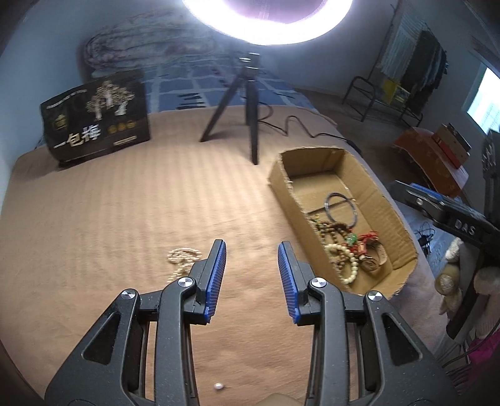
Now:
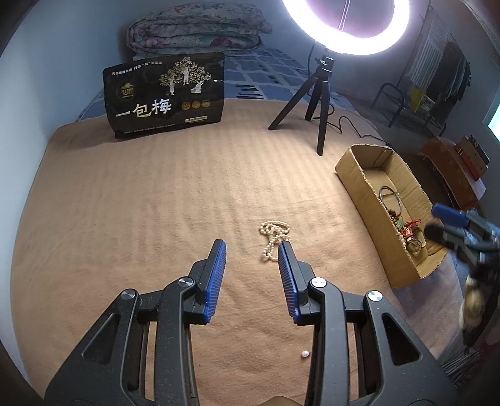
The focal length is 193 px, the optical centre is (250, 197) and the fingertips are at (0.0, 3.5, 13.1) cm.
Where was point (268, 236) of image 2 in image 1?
[176, 265]
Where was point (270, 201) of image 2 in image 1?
[183, 226]
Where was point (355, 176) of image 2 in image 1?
[283, 188]
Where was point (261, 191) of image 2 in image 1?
[174, 215]
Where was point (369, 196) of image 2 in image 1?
[297, 213]
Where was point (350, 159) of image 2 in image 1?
[278, 168]
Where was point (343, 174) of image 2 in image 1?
[275, 186]
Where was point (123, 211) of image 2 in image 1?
[60, 240]
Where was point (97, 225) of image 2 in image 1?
[44, 253]
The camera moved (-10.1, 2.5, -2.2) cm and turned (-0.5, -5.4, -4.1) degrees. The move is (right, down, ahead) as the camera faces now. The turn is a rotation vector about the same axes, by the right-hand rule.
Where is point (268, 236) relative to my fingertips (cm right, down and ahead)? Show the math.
Match in image 1: (176, 265)
Lens distortion: too large to triangulate
Estimated depth ≈ 25.1 cm
Right of the camera ≈ 2.3 cm
Down from the camera ≈ 5.3 cm
Offset = (right, down, depth) − fingertips = (2.3, 5.3, 25.1) − (0.0, 3.5, 13.1) = (2.3, 1.8, 12.0) cm
Is that point where the fingertips would close? no
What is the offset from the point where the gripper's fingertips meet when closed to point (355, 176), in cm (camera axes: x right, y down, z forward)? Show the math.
Match in image 1: (283, 188)
Lens distortion: too large to triangulate
Estimated depth ≈ 28.5 cm
Right of the camera ≈ 17.4 cm
Down from the camera ≈ -3.4 cm
Offset = (right, down, depth) − fingertips = (17.4, -3.4, 28.5) − (0.0, 3.5, 13.1) = (17.4, -6.9, 15.4) cm
Is that point where the fingertips would close? no
